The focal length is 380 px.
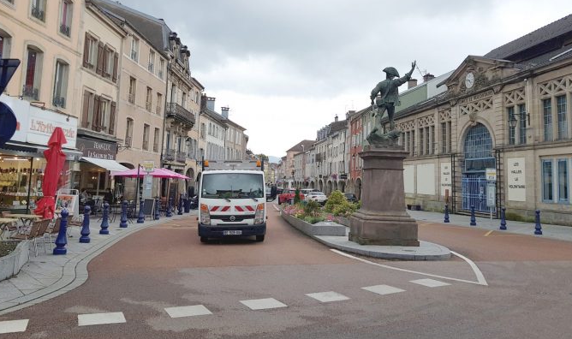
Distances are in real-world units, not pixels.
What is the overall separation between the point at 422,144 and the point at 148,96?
23.1 m

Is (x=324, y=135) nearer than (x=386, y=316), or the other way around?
(x=386, y=316)

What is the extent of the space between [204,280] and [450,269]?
5270 mm

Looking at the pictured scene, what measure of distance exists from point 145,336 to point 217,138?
4649 centimetres

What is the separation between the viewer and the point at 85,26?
1986 cm

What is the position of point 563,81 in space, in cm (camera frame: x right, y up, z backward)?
(1443, 457, -1962)

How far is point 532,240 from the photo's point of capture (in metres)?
13.8

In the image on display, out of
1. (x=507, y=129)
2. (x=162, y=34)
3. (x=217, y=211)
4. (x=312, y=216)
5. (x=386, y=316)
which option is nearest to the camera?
(x=386, y=316)

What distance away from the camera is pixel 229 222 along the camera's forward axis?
37.1 ft

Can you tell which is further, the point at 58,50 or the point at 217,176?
the point at 58,50

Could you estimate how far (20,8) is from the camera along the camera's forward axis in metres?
15.3

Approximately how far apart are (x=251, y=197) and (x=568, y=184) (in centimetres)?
1734

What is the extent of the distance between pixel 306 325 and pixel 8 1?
17.3 meters

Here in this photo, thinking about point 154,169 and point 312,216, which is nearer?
point 312,216

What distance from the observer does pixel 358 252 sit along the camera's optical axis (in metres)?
9.87

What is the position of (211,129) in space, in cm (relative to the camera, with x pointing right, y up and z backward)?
(-932, 496, -4720)

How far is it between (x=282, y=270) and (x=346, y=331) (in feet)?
11.4

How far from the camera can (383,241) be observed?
34.5ft

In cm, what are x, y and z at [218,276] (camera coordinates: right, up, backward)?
(-128, -202, -721)

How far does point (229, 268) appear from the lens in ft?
26.1

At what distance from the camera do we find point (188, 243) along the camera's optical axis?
38.3 ft

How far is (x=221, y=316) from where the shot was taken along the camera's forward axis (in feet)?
15.9

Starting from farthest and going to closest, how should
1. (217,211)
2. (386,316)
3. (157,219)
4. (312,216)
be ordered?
(157,219) > (312,216) > (217,211) > (386,316)
